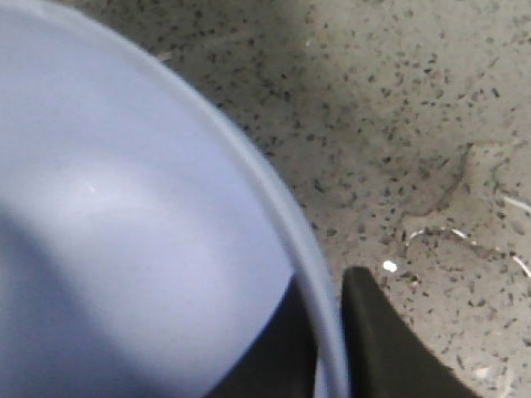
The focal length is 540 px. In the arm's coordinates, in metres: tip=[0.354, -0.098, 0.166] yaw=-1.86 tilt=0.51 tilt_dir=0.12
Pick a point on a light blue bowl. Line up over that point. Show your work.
Light blue bowl: pixel (109, 241)
Where the gripper would land: (369, 284)
Error right in the picture ≈ -0.062 m
Error up in the picture ≈ 0.016 m
Picture right, in the arm's axes = (cos(yaw), sin(yaw)) = (cos(-1.86), sin(-1.86)) = (-0.285, -0.958)
Picture up, in the arm's axes = (-sin(yaw), cos(yaw)) = (0.958, -0.285)
Move = error right × picture right + error up × picture up = -0.062 × (-0.285, -0.958) + 0.016 × (0.958, -0.285) = (0.033, 0.055) m
Target = tip + move = (0.354, -0.098) + (0.033, 0.055) = (0.387, -0.043) m
Distance to move = √(0.033² + 0.055²) = 0.064 m
Lined up before the move (within 0.02 m)? 0.064 ≥ 0.02, so no
